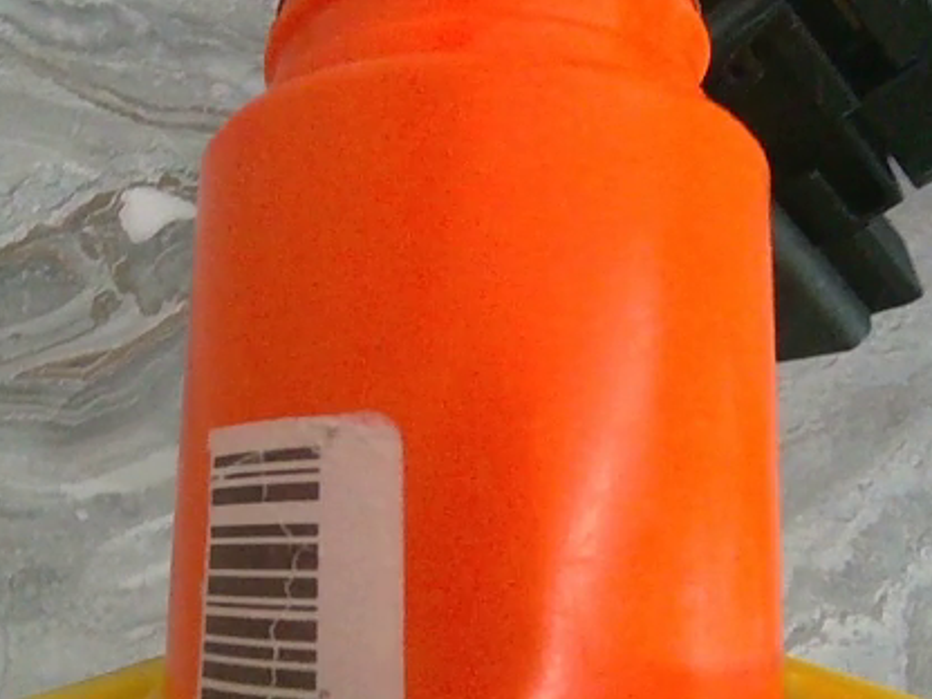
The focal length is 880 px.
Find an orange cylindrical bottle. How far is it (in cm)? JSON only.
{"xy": [476, 639], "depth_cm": 5.5}
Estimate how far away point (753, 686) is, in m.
0.06
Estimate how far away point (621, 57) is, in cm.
6.9
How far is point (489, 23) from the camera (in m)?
0.07
